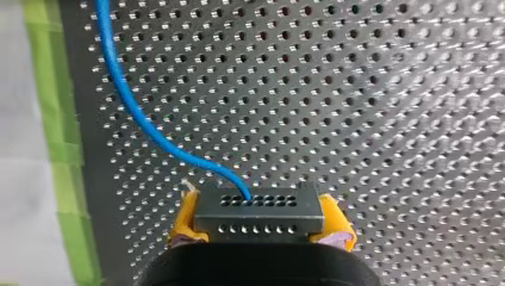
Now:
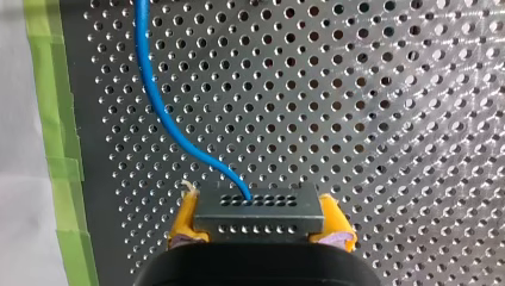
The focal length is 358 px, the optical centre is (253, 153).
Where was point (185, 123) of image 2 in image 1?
[182, 113]
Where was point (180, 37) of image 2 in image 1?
[178, 30]
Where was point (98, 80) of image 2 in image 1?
[96, 69]
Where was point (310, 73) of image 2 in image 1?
[303, 69]
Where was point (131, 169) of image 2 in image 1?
[130, 155]
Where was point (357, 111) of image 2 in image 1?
[346, 107]
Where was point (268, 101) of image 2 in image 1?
[263, 95]
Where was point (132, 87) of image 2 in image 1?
[132, 77]
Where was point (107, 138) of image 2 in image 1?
[106, 125]
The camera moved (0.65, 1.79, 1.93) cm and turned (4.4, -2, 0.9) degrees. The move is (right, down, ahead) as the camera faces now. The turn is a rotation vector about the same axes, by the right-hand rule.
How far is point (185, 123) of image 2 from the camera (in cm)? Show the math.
Same point in image 1: (182, 113)
Lens distortion: small
With the camera's turn undone = (182, 113) rotated by (-4.4, 2, -0.9) degrees = (195, 142)
Parallax in y = 142 − 123 = 19 px
Pixels from centre = 142 − 153 = -11 px
Depth = (focal length × move down − pixels from centre × move ahead) ÷ parallax = (358 × 1.79 − (-11) × 1.93) ÷ 19 = (640.82 − (-21.23)) ÷ 19 = 662.05 ÷ 19 = 34.8 cm
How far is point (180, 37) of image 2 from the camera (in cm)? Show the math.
Same point in image 1: (178, 30)
Lens distortion: small
With the camera's turn undone = (178, 30) rotated by (-4.4, 2, -0.9) degrees = (191, 62)
Parallax in y = 62 − 37 = 25 px
Pixels from centre = 62 − 153 = -91 px
Depth = (focal length × move down − pixels from centre × move ahead) ÷ parallax = (358 × 1.79 − (-91) × 1.93) ÷ 25 = (640.82 − (-175.63)) ÷ 25 = 816.45 ÷ 25 = 32.7 cm
